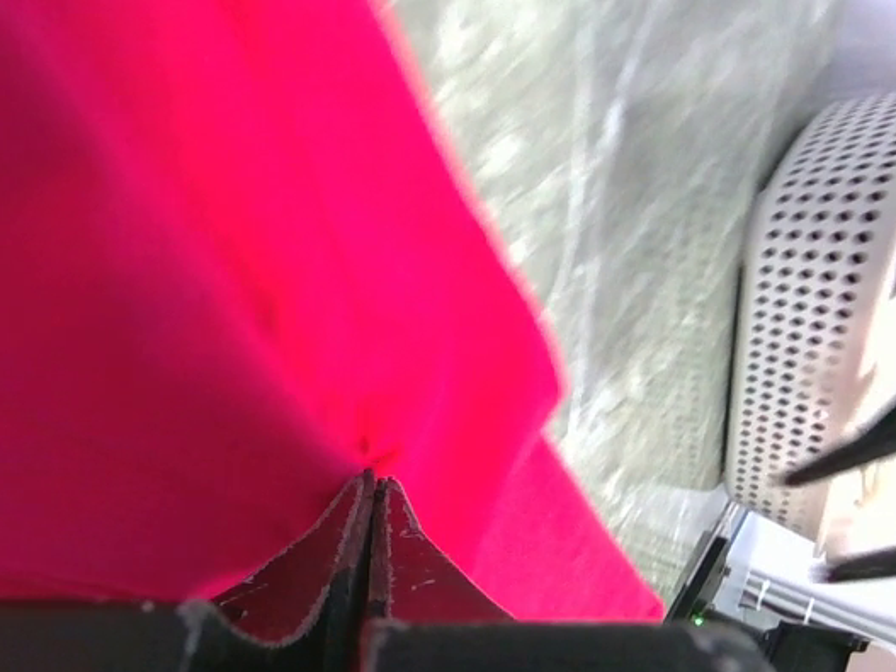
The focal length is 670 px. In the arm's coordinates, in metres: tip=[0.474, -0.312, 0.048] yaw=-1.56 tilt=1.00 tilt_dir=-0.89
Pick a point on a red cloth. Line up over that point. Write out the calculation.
Red cloth: pixel (184, 276)
Where the gripper would land: (326, 472)
Error right in the picture ≈ -0.031 m
Error up in the picture ≈ 0.049 m
Picture right, in the arm's axes = (cos(yaw), sin(yaw)) = (cos(-1.56), sin(-1.56)) = (0.011, -1.000)
Picture up, in the arm's axes = (-sin(yaw), cos(yaw)) = (1.000, 0.011)
Move = error right · picture right + error up · picture up = -0.031 · (0.011, -1.000) + 0.049 · (1.000, 0.011) = (0.049, 0.032) m
New position = tip + move = (0.474, -0.312) + (0.049, 0.032) = (0.523, -0.280) m
Length of the move = √(0.049² + 0.032²) = 0.059 m
Lined up already (within 0.02 m)? 0.059 ≥ 0.02, so no
